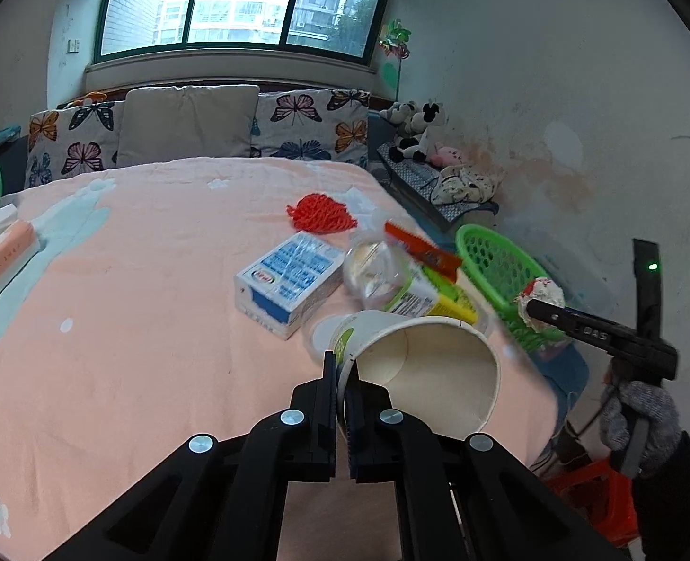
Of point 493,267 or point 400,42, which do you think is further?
point 400,42

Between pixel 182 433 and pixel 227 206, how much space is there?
335mm

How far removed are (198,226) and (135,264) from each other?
10.7 cm

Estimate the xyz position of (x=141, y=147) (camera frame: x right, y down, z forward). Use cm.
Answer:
(-79.8, -53.5, 86.1)

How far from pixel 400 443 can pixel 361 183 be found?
0.57 meters

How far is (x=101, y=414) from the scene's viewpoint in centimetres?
14.9

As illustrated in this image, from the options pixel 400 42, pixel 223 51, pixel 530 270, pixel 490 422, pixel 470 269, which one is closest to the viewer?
pixel 490 422

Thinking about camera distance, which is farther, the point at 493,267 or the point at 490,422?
the point at 493,267

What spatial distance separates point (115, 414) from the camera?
6.11 inches

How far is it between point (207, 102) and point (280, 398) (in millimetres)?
1176

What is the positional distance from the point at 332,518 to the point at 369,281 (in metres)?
0.18

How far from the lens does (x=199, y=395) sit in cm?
19.4

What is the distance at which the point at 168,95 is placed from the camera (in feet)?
2.73

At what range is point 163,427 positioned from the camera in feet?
0.54

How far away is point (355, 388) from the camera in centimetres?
9.6

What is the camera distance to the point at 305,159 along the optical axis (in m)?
1.17

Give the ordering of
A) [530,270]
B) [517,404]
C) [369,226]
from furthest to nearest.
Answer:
[530,270], [369,226], [517,404]

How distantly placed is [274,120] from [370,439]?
4.122 feet

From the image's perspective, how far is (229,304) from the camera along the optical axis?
0.892ft

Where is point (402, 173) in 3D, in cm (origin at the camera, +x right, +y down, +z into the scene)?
(28.6, -52.2, 134.6)

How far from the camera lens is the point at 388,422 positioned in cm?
7.6

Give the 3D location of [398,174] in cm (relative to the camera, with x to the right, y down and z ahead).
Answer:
(26.6, -52.3, 136.5)
